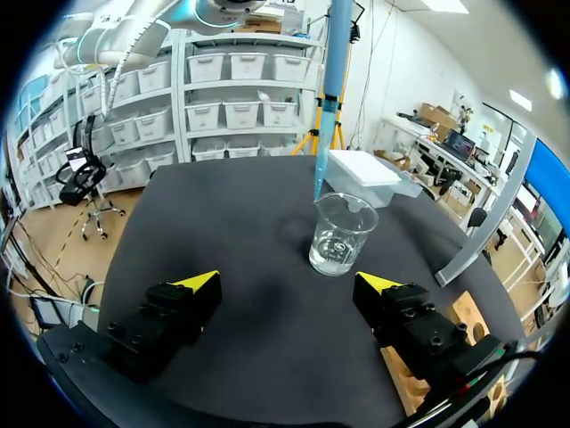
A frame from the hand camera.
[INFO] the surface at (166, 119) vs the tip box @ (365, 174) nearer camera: tip box @ (365, 174)
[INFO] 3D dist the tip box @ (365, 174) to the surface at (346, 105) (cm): 215.2
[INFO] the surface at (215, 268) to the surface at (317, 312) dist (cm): 12.7
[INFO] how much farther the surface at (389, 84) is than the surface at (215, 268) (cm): 168.5
